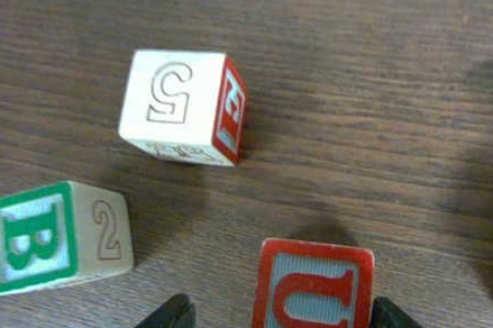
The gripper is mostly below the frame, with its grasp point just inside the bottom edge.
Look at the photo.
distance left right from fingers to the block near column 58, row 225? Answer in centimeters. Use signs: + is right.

-6.7

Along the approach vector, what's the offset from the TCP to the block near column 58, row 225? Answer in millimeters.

22

